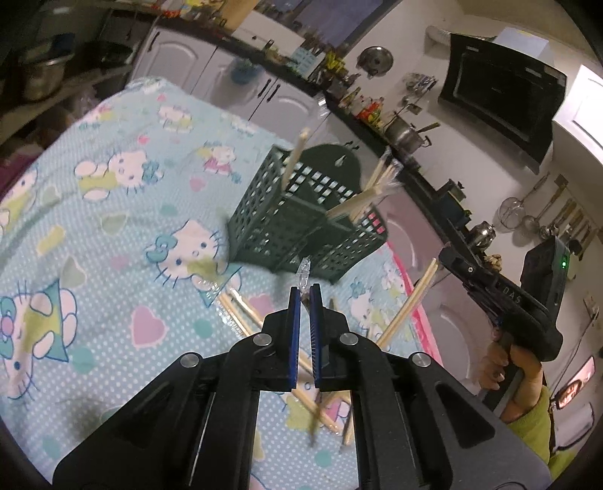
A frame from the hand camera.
**Question:** How far off is the cloth at <113, 226> from whoever took this picture?
(A) 18 cm (B) 10 cm (C) 3 cm (D) 5 cm
**Answer:** A

**Question:** need distance the cloth at <113, 226> to the dark green perforated utensil basket at <302, 215>
(A) 20 cm (B) 11 cm
**Answer:** A

**Question:** the camera and the dark green perforated utensil basket at <302, 215> less than 10 cm apart?
(A) Yes (B) No
**Answer:** B

**Question:** From where the camera stands, is the surface at <250, 63> or the surface at <226, 155> closer?
(A) the surface at <250, 63> (B) the surface at <226, 155>
**Answer:** B

**Question:** How far is the surface at <432, 146> from where the picture was taken?
(A) 16 cm (B) 32 cm (C) 64 cm (D) 128 cm
**Answer:** D

**Question:** The surface at <319, 99> or the surface at <359, 274>: which one is farther away from the camera?
(A) the surface at <359, 274> (B) the surface at <319, 99>
**Answer:** B

**Question:** Which one's nearer, the surface at <210, 81> or the surface at <202, 207>?
(A) the surface at <202, 207> (B) the surface at <210, 81>
**Answer:** A

